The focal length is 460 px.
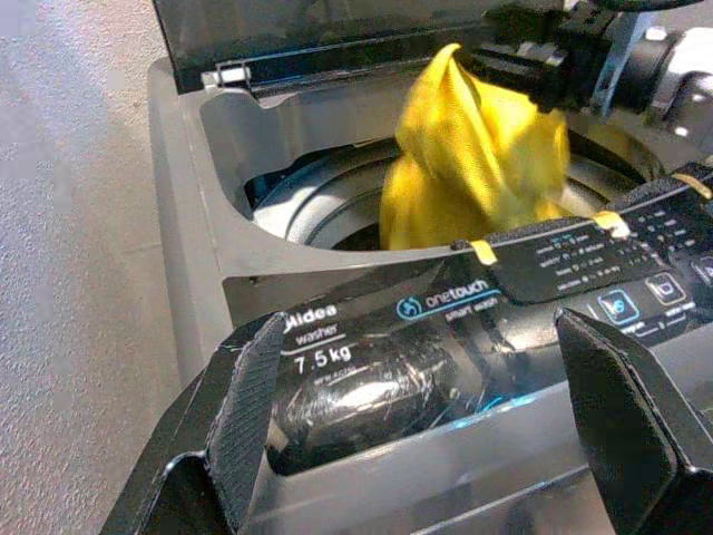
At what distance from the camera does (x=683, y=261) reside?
0.24 m

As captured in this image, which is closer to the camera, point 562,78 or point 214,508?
point 214,508

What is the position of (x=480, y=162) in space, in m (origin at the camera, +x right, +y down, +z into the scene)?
(0.087, -0.075, 0.329)

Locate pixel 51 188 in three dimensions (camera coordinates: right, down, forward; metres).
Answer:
(-0.291, -0.073, 0.426)

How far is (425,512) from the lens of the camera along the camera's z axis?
0.17 meters

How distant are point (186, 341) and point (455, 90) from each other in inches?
9.52

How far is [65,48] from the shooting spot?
470mm

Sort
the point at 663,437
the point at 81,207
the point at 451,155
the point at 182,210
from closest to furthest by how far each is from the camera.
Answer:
the point at 663,437 < the point at 182,210 < the point at 451,155 < the point at 81,207

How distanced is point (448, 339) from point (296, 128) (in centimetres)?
31.4

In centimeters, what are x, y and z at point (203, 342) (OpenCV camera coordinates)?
(-6.5, 3.1, 18.7)

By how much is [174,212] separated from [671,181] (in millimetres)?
295

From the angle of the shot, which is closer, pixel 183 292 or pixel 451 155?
pixel 183 292

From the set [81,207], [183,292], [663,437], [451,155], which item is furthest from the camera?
[81,207]

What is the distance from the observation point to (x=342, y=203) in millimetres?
513

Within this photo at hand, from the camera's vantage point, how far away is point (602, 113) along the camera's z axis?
0.968 ft

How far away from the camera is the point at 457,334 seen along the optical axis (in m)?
0.20

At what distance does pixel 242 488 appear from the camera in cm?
7.9

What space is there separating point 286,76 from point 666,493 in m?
0.43

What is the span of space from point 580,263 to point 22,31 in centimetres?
54.6

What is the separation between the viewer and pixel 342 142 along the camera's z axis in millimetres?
479

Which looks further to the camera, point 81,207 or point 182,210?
point 81,207

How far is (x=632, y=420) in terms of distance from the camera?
76 mm

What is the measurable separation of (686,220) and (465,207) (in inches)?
5.83
